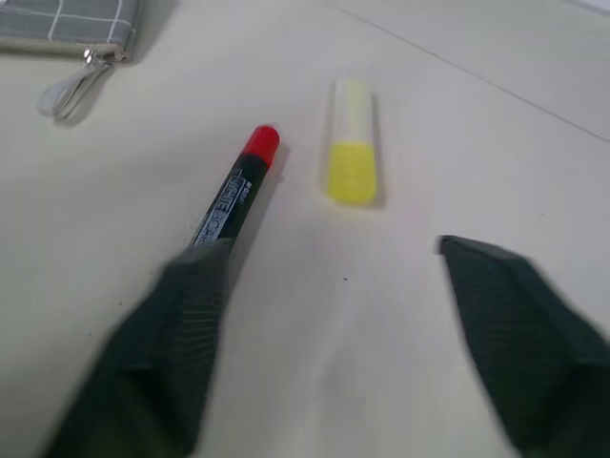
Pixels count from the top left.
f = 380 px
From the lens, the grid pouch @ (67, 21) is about 25.7 centimeters away.
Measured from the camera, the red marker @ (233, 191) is 18.5 centimeters away.
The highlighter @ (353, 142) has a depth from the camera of 22.3 centimeters.
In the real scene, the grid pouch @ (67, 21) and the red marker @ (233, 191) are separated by 19.2 centimeters, point to point.
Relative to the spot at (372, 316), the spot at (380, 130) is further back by 8.2 centimeters.
